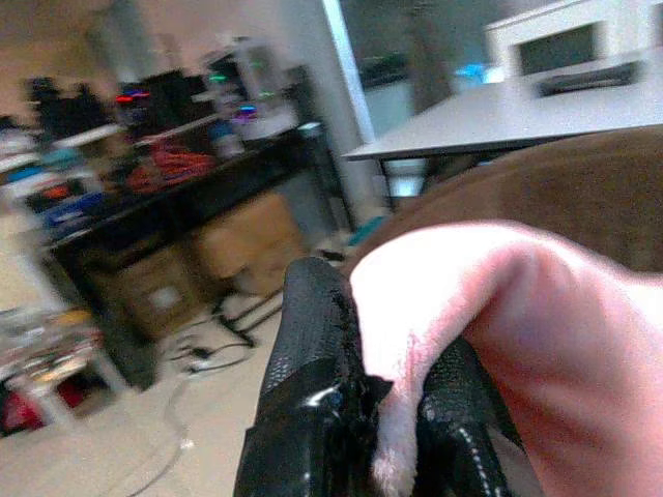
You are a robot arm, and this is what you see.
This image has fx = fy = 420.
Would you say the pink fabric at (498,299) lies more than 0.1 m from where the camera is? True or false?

false

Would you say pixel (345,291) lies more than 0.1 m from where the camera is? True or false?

false

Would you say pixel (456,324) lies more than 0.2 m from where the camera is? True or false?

false

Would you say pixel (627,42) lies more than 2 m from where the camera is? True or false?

false

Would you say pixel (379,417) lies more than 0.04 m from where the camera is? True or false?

true

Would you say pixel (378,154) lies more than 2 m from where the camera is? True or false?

false

